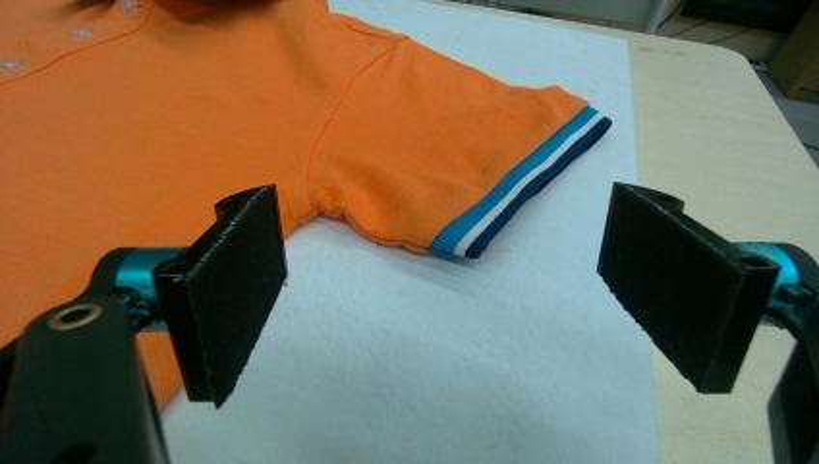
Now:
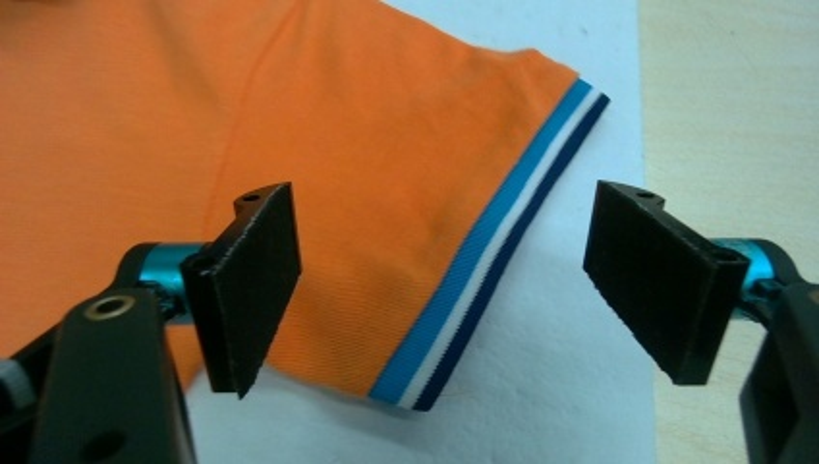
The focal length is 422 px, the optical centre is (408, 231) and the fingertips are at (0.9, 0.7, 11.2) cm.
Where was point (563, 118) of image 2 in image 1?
[578, 125]
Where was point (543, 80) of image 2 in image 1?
[564, 102]
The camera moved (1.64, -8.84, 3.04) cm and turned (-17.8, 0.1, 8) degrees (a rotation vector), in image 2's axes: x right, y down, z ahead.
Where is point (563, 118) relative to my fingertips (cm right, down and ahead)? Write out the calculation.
In image 1: (578, 125)
Lens distortion: small
Corrected for the turn = (578, 125) rotated by (17.8, -0.1, -8) degrees = (574, -59)
Parallax in y = -59 - 118 = -177 px
Pixels from centre = -59 - 231 = -290 px
Depth = (focal length · move down - pixels from centre · move ahead) / parallax = (422 · (-8.84) - (-290) · 3.04) / (-177) = (-3730.48 - (-881.6)) / (-177) = -2848.88 / (-177) = 16.1 cm
Right of the camera = (x - centre x) · depth / focal length = (563 - 408) · 16.1 / 422 = 5.9 cm
Down from the camera = (y - centre y) · depth / focal length = (118 - 231) · 16.1 / 422 = -4.3 cm
From the fingertips = (right, down, depth) - fingertips = (5.9, -4.3, 16.1) - (0.9, 0.7, 11.2) = (5.0, -5.0, 4.9) cm
Between the fingers? no
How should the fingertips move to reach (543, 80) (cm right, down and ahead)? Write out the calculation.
In image 1: (564, 102)
Lens distortion: small
Corrected for the turn = (564, 102) rotated by (17.8, -0.1, -8) degrees = (557, -88)
Parallax in y = -88 - 80 = -168 px
Pixels from centre = -88 - 231 = -319 px
Depth = (focal length · move down - pixels from centre · move ahead) / parallax = (422 · (-8.84) - (-319) · 3.04) / (-168) = (-3730.48 - (-969.76)) / (-168) = -2760.72 / (-168) = 16.4 cm
Right of the camera = (x - centre x) · depth / focal length = (543 - 408) · 16.4 / 422 = 5.2 cm
Down from the camera = (y - centre y) · depth / focal length = (80 - 231) · 16.4 / 422 = -5.9 cm
From the fingertips = (right, down, depth) - fingertips = (5.2, -5.9, 16.4) - (0.9, 0.7, 11.2) = (4.3, -6.6, 5.2) cm
Between the fingers? no
